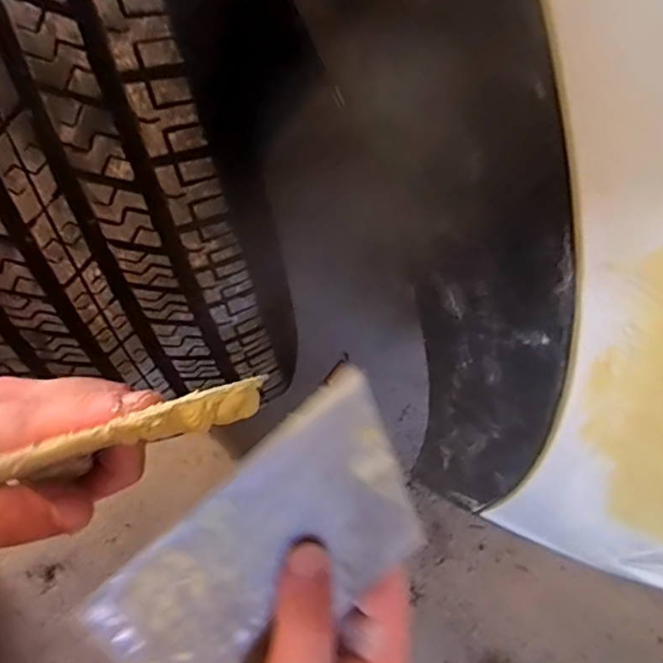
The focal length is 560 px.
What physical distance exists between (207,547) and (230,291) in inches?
6.38

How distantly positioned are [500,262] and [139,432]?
0.371 feet

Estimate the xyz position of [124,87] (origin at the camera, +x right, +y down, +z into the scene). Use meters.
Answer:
(-0.096, -0.113, 0.259)

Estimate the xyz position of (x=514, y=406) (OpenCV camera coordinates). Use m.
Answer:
(0.076, 0.031, 0.234)

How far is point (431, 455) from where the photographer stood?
0.347 metres

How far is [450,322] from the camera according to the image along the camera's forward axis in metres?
0.207

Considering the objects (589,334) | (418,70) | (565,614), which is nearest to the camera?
(418,70)

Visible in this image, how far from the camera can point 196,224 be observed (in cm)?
30.2

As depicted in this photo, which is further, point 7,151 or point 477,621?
point 477,621

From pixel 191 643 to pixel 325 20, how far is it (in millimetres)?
221

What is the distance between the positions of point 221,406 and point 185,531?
0.107 metres

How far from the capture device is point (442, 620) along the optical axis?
2.201 feet

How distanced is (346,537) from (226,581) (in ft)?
0.169

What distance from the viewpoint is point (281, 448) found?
22.7 centimetres

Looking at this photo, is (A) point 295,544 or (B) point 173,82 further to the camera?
(B) point 173,82

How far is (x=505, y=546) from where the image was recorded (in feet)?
2.290

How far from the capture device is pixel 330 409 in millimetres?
229

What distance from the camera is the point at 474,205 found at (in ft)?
0.519

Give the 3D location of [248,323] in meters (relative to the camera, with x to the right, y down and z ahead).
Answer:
(-0.055, -0.004, 0.364)

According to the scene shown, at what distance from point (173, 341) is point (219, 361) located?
4.0 cm

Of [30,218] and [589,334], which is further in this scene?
[30,218]

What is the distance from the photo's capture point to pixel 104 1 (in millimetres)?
246

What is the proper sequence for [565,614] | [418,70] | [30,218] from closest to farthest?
[418,70], [30,218], [565,614]
